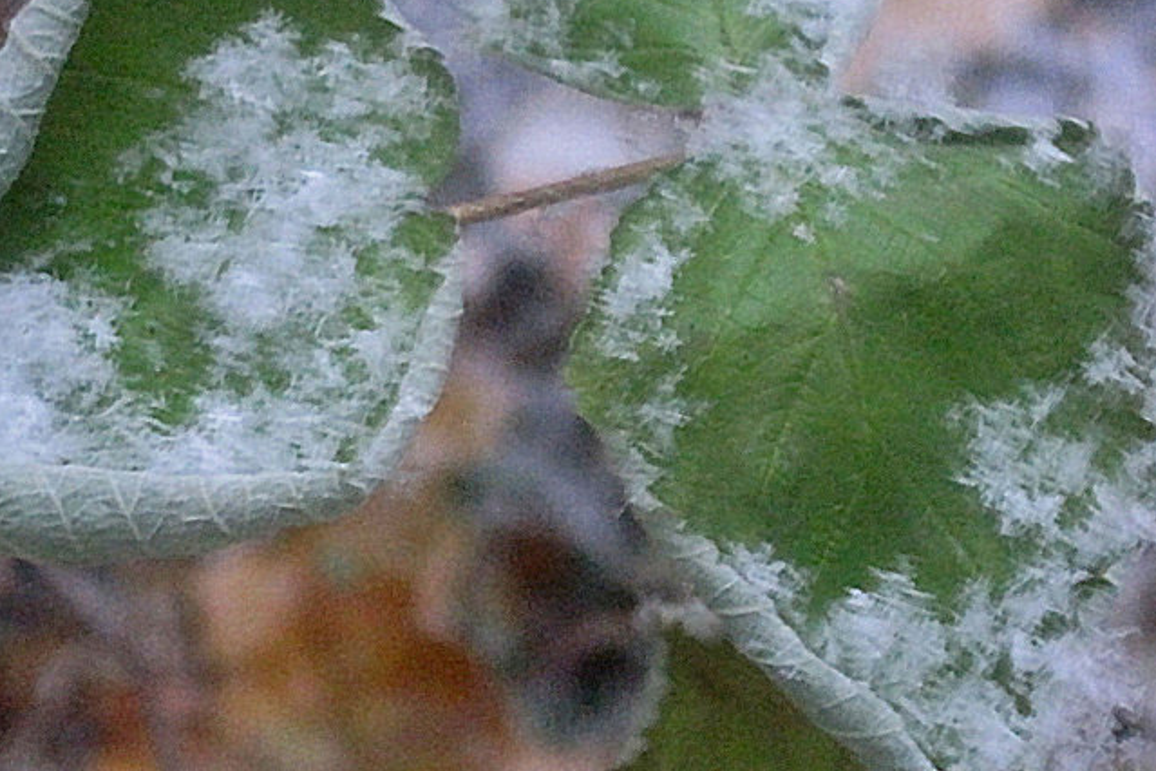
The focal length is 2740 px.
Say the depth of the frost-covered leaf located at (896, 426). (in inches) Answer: Maybe 7.8 in.
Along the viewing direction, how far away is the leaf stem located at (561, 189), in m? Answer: Maybe 0.203 m.
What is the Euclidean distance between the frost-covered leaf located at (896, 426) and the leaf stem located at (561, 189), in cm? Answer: approx 3.0 cm
